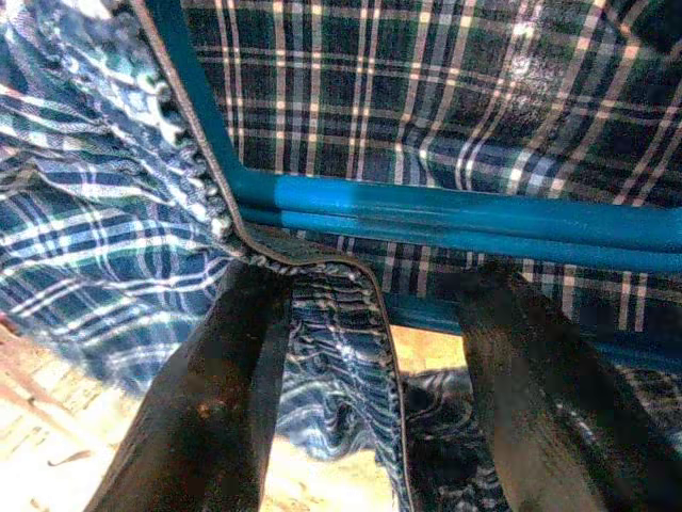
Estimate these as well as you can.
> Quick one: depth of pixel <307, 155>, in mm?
166 mm, roughly.
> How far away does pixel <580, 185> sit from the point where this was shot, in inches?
About 5.5 in from the camera.
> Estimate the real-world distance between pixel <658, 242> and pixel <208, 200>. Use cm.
I get 8.2 cm.
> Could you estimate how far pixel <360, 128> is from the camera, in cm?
Roughly 16.2 cm.
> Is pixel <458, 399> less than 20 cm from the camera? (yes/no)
Yes.
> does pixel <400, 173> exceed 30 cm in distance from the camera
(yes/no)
No.
